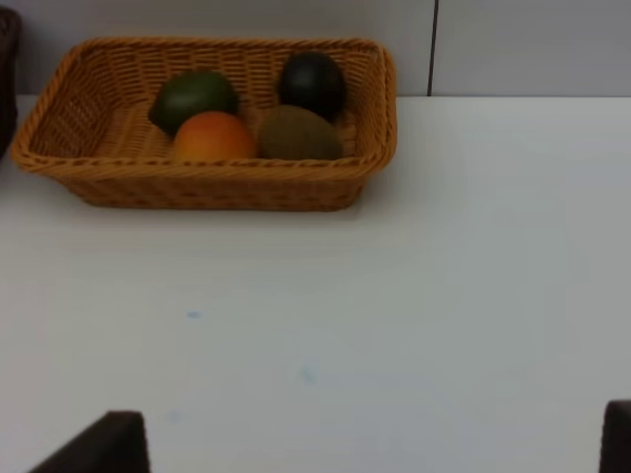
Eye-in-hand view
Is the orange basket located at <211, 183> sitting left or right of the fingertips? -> left
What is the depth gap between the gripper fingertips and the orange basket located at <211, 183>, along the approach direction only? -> approximately 0.353 m
